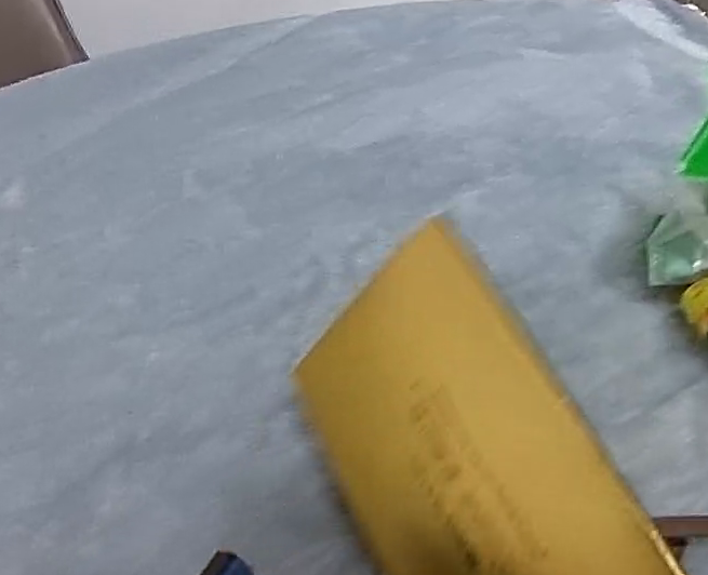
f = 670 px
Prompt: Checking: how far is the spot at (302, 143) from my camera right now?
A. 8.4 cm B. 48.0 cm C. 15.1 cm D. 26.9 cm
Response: D

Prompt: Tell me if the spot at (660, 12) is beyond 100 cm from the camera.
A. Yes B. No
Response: B

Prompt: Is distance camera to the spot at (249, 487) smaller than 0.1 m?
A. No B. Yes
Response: A

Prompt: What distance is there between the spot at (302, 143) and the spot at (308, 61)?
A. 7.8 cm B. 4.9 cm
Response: A

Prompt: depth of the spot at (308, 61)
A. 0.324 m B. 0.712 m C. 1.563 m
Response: A

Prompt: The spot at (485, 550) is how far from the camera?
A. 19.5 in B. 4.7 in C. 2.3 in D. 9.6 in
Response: B

